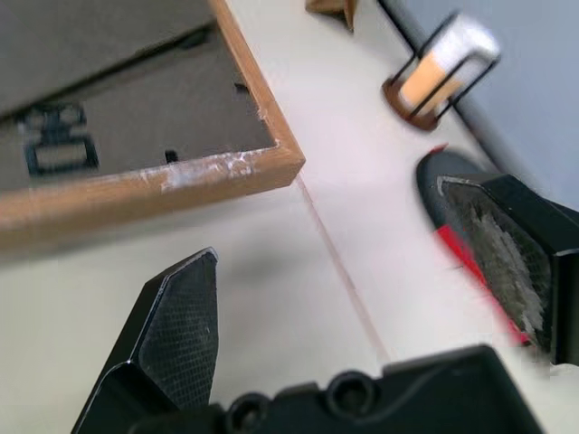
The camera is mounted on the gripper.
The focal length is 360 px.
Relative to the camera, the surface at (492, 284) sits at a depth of 86 mm.
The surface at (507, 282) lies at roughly 78 mm from the camera.
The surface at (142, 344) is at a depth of 67 mm.
